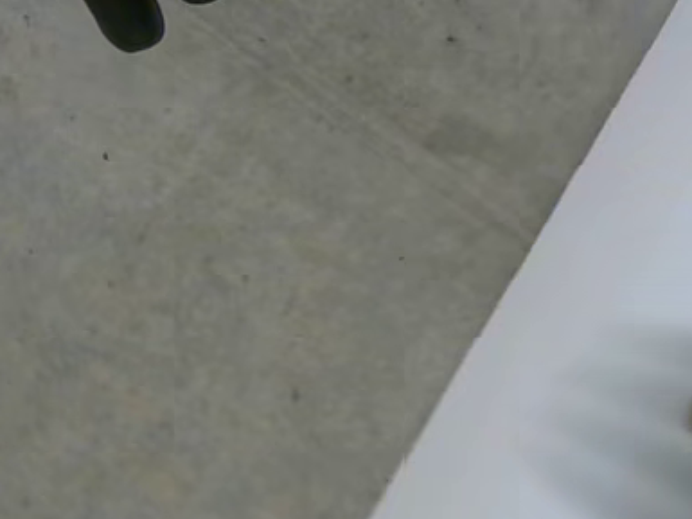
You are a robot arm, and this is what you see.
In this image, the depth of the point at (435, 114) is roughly 0.57 m.
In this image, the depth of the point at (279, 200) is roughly 0.55 m.
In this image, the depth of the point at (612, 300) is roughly 0.39 m.
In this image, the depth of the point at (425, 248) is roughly 0.57 m.
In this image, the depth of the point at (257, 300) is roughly 0.55 m.
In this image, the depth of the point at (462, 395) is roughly 0.53 m.
